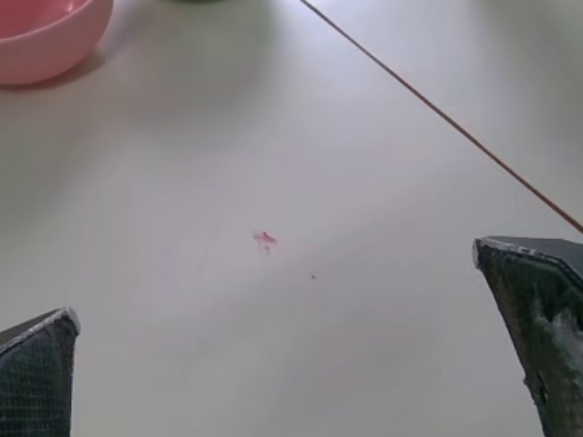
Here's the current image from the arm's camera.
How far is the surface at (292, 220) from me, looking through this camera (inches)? 12.2 in
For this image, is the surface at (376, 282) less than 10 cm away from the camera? no
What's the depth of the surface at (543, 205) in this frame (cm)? 31.8 cm
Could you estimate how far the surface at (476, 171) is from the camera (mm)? 333 mm
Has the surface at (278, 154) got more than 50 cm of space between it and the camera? no
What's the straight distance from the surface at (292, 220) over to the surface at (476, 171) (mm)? 101 mm
